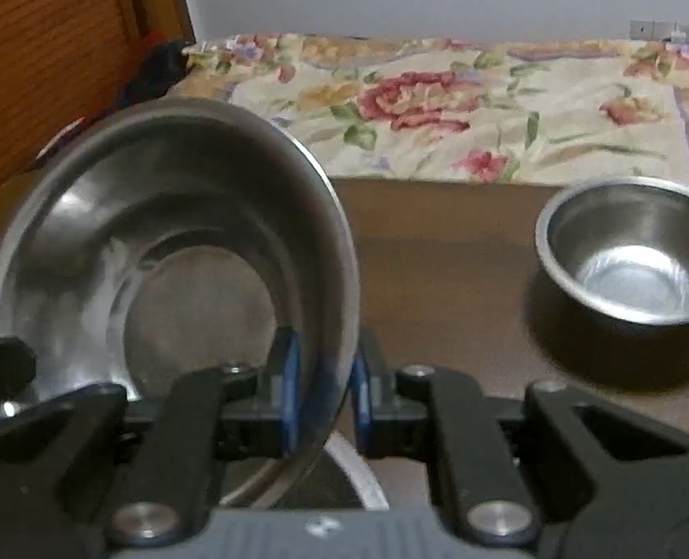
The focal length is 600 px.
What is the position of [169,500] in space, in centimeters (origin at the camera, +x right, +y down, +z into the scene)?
(-1.9, 2.5, 6.3)

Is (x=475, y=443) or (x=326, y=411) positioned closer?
(x=475, y=443)

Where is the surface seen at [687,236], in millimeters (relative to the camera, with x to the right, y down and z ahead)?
(204, -20, 316)

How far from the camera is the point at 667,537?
0.052m

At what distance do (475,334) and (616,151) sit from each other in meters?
0.728

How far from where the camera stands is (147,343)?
0.177m

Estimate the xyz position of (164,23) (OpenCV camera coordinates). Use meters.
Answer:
(-0.688, -0.962, 2.067)

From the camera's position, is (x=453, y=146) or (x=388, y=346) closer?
(x=388, y=346)

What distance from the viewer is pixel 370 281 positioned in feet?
1.226

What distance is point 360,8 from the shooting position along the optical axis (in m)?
2.032

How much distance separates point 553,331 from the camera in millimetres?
317

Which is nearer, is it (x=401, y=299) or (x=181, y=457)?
(x=181, y=457)

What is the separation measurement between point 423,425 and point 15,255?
133 mm

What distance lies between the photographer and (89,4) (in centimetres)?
115.4

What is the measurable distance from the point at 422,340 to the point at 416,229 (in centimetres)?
10.2

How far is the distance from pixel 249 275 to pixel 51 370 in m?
0.070

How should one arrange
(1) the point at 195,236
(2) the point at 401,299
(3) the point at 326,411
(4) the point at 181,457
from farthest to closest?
(2) the point at 401,299
(1) the point at 195,236
(3) the point at 326,411
(4) the point at 181,457

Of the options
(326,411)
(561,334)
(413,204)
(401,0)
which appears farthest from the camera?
(401,0)

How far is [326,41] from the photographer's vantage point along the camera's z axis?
1427mm

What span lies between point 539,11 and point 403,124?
3.701 ft

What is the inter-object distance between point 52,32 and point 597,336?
1195 millimetres

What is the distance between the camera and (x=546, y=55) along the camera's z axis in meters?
1.221

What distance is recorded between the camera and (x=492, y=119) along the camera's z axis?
1044 millimetres
